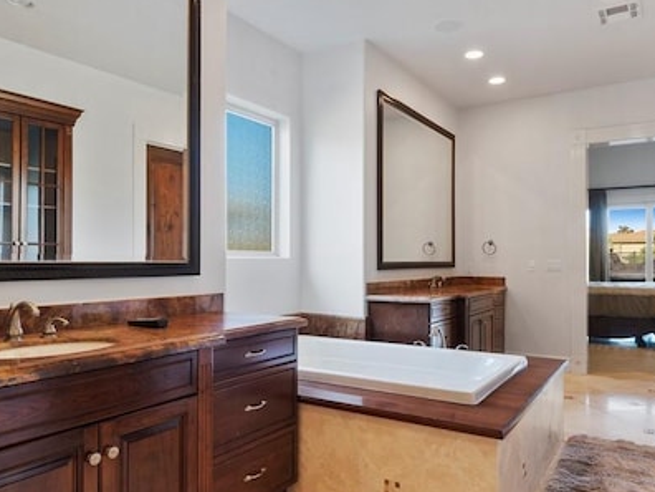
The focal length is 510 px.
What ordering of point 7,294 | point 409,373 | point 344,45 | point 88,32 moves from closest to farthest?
point 7,294 → point 88,32 → point 409,373 → point 344,45

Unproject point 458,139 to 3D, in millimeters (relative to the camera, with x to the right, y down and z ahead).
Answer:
(1457, -1165, 5548)

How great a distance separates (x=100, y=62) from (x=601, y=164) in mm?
8258

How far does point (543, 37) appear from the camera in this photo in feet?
12.2

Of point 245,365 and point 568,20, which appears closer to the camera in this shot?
point 245,365

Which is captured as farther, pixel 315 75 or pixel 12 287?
pixel 315 75

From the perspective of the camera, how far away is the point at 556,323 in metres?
4.92

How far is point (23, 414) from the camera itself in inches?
53.0

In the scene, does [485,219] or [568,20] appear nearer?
[568,20]

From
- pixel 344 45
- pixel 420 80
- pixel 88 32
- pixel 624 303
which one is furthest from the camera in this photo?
pixel 624 303

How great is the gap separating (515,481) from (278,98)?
301 cm

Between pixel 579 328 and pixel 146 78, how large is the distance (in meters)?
4.34

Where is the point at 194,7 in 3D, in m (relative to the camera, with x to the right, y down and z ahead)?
(-0.63, -1.14, 2.51)

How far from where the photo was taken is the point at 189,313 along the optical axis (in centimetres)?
244

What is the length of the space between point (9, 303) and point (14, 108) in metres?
0.69

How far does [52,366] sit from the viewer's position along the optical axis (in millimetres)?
1370

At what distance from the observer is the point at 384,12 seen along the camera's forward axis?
3429 millimetres

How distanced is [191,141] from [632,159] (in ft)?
26.0

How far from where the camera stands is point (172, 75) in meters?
2.44

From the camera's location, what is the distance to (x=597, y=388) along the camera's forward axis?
166 inches

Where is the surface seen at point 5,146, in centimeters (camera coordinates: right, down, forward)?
(-112, -35, 187)

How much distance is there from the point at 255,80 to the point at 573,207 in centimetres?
324

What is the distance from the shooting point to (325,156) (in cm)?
402
